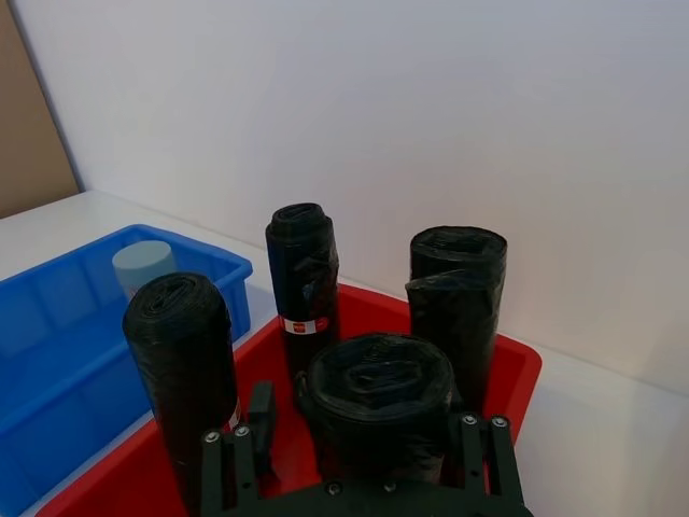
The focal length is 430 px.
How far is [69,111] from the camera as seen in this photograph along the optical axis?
0.677m

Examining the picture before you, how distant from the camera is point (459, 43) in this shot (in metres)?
0.310

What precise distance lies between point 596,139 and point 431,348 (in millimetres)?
221

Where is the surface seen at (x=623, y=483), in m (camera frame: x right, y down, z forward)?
(0.182, 0.145, 0.272)

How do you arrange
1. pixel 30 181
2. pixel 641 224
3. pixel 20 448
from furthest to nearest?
1. pixel 30 181
2. pixel 641 224
3. pixel 20 448

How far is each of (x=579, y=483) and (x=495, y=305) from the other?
15.7 cm

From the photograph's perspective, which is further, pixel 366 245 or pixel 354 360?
pixel 366 245

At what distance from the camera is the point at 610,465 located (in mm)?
283

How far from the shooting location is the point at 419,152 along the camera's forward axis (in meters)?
0.367

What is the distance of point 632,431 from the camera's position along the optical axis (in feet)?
0.998

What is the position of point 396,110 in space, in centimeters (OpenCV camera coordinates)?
(4.6, -12.7, 36.2)

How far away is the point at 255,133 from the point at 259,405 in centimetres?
37.8

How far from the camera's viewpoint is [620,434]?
302 millimetres

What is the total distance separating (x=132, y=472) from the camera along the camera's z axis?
224 millimetres

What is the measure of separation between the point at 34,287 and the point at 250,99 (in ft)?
0.905

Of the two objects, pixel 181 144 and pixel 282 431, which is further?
pixel 181 144

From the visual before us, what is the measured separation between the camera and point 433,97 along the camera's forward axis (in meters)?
0.339

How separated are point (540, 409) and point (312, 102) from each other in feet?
1.091

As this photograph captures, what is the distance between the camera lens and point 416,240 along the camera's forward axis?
0.722ft

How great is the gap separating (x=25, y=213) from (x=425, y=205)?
0.654 meters

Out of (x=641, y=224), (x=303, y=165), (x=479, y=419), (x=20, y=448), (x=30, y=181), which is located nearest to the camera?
(x=479, y=419)

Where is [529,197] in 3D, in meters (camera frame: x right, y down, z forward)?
(0.146, -0.048, 0.330)
